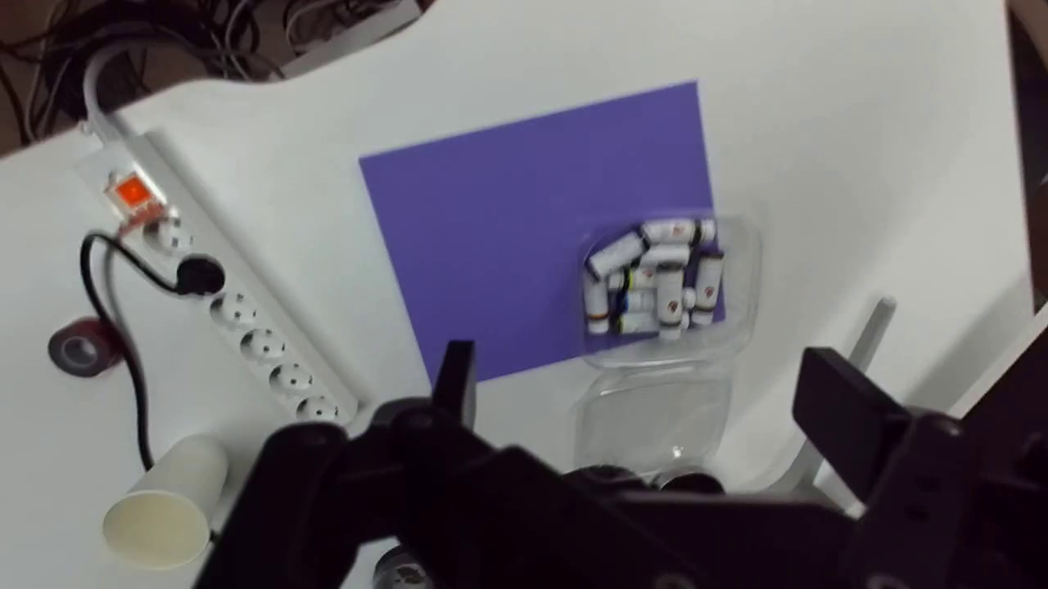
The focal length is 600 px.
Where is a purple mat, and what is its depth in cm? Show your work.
Pixel: (490, 239)
Edges: (396, 275), (711, 202)
Size in pixels = sqrt((711 - 396)**2 + (275 - 202)**2) = 323 px
Real size ~ 32.3 cm
Distance = focal length * real size / size in pixels = 600 * 32.3 / 323 = 60.0 cm
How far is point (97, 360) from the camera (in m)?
0.554
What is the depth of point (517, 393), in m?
0.651
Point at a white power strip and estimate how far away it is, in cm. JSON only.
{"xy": [246, 302], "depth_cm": 55.1}
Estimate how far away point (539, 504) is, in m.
0.086
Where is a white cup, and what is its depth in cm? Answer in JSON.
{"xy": [160, 516], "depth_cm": 54.2}
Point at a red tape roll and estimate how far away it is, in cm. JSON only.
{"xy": [81, 347], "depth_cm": 55.0}
